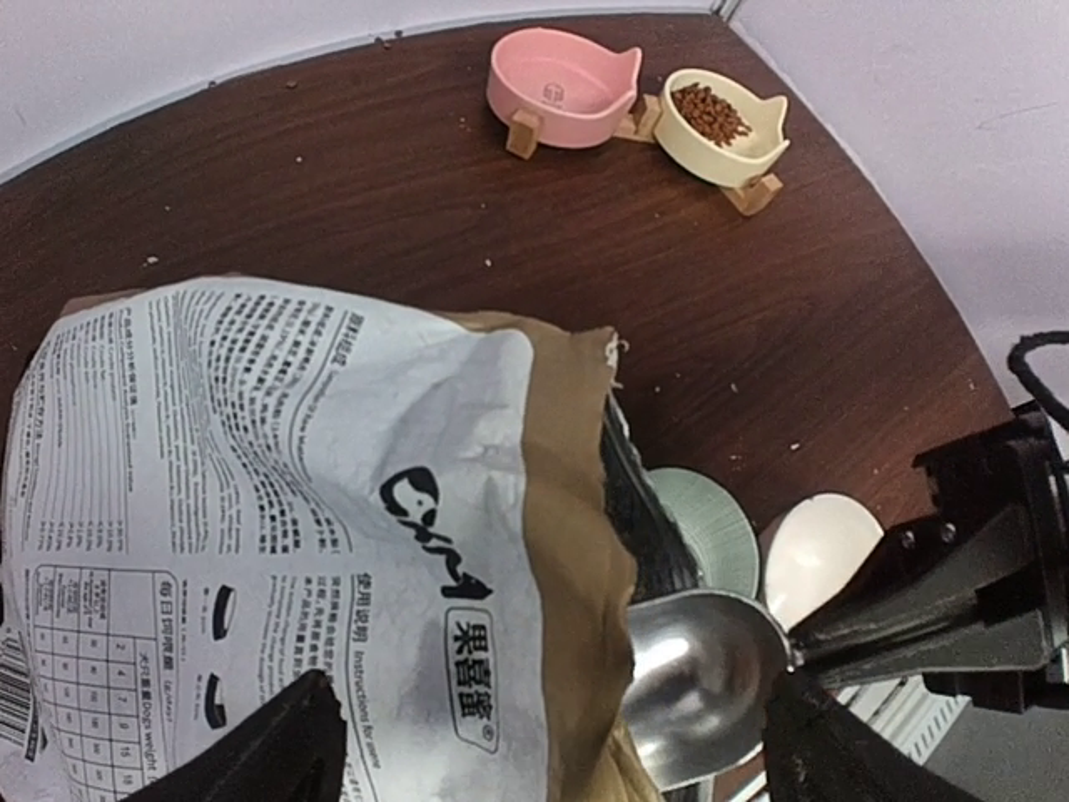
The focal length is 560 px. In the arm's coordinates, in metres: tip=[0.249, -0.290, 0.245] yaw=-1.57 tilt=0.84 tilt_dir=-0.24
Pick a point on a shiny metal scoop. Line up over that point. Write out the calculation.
Shiny metal scoop: at (710, 650)
Going straight down, the gripper lands at: (511, 688)
Gap right in the picture ≈ 0.059 m
Gap up in the picture ≈ 0.008 m
Picture right, in the arm's axes = (cos(yaw), sin(yaw)) = (cos(-1.57), sin(-1.57)) = (0.001, -1.000)
Picture up, in the arm's axes = (-sin(yaw), cos(yaw)) = (1.000, 0.001)
Move = gap right × picture right + gap up × picture up = 0.059 × (0.001, -1.000) + 0.008 × (1.000, 0.001) = (0.008, -0.059) m
New position = tip + move = (0.249, -0.290) + (0.008, -0.059) = (0.257, -0.349) m
Length of the move = √(0.008² + (-0.059)²) = 0.060 m
Already lined up (within 0.02 m)? 0.060 ≥ 0.02, so no
